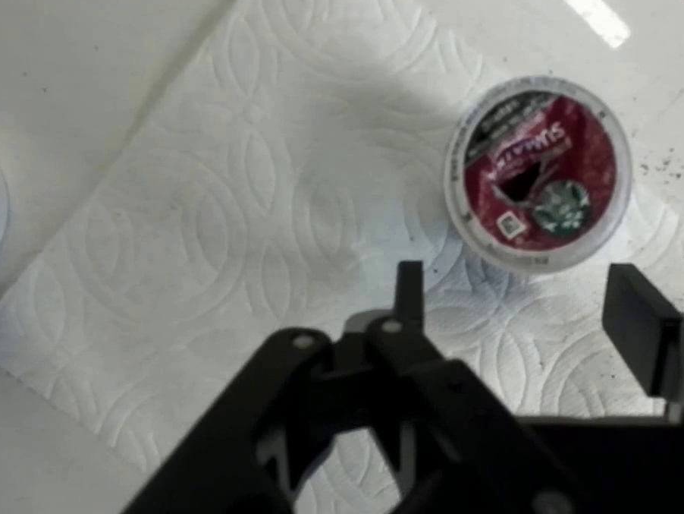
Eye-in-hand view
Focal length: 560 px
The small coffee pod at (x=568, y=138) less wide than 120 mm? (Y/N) Y
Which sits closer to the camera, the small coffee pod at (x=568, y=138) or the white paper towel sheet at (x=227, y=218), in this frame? The small coffee pod
